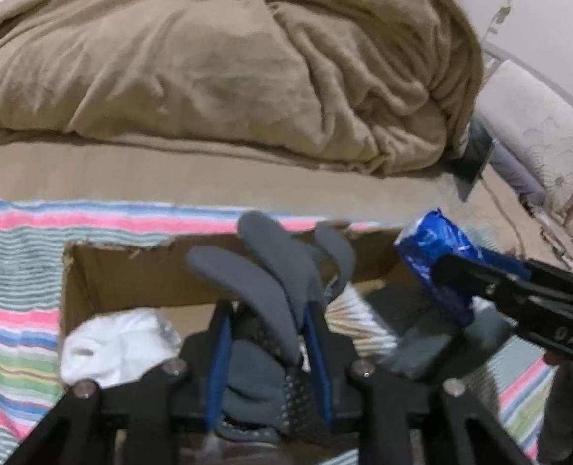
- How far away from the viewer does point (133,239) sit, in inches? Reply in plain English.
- Point (133,239) is at a depth of 8.2 inches.
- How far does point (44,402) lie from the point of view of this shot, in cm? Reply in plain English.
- Measured from the camera, point (44,402) is 11.3 centimetres away.
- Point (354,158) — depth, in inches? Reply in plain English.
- From where the picture was taken, point (354,158) is about 18.5 inches away.
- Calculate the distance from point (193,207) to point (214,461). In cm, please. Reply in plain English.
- The distance separating point (193,207) and point (214,461) is roughly 20.5 centimetres.
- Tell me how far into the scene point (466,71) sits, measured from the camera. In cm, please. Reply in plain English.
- Point (466,71) appears at a camera distance of 43.0 centimetres.
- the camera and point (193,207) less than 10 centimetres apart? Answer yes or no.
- No
